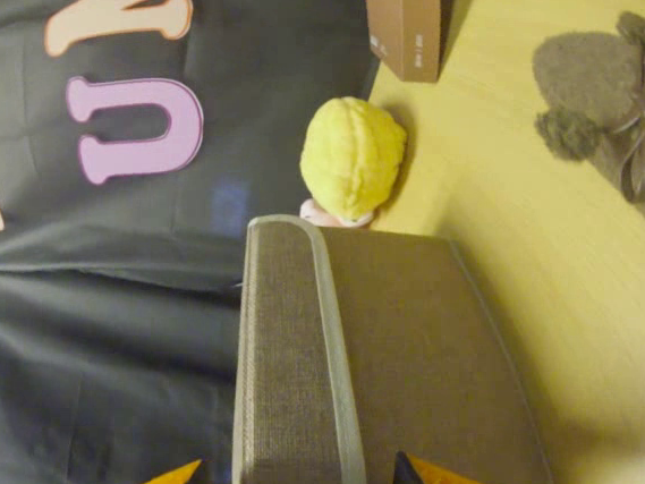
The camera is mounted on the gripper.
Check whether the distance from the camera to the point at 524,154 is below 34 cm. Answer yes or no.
yes
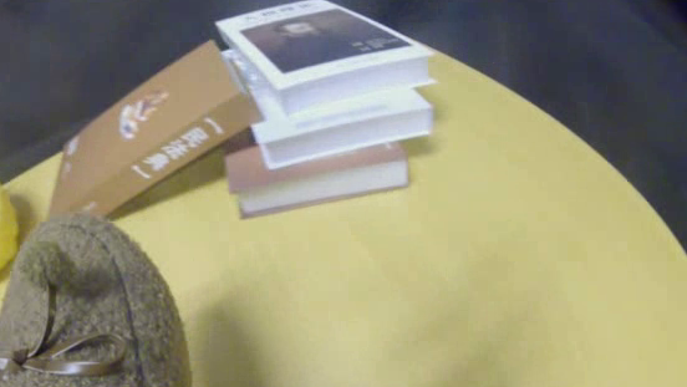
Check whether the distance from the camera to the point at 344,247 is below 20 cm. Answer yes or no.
no
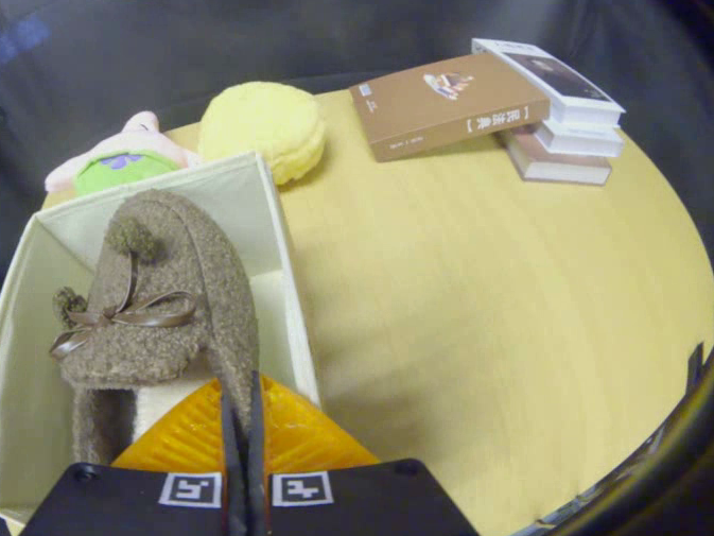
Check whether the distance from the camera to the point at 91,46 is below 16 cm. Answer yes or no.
no
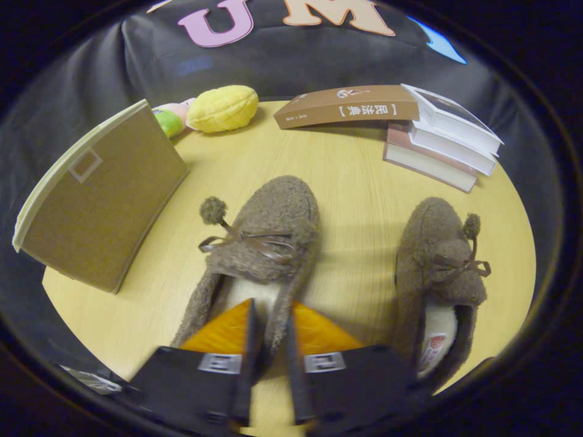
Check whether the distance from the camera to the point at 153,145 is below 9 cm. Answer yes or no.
no
